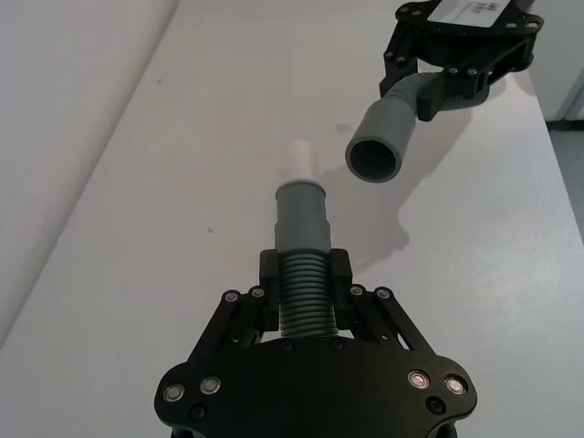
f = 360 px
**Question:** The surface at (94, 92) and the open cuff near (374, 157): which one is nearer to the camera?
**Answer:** The open cuff near (374, 157) is in front.

